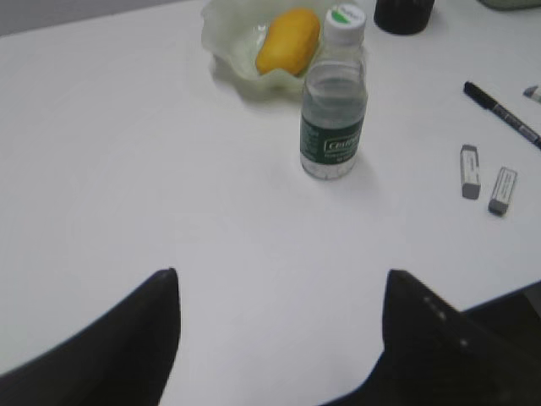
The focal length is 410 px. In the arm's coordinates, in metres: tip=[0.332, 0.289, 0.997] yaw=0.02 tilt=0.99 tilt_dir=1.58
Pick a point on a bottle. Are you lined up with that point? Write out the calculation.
Bottle: pixel (334, 101)
Spot straight below the gripper: below the picture
Gap right in the picture: about 0.052 m
Gap up in the picture: about 0.223 m
Picture right, in the arm's axes = (cos(yaw), sin(yaw)) = (cos(0.02), sin(0.02)) = (1.000, 0.020)
Picture up, in the arm's axes = (-sin(yaw), cos(yaw)) = (-0.020, 1.000)
Move = gap right * picture right + gap up * picture up = 0.052 * (1.000, 0.020) + 0.223 * (-0.020, 1.000) = (0.048, 0.224) m
Target = tip + move = (0.332, 0.289) + (0.048, 0.224) = (0.380, 0.513) m
Length of the move = sqrt(0.048^2 + 0.224^2) = 0.229 m
Lined up (within 0.02 m)? 0.229 >= 0.02, so no
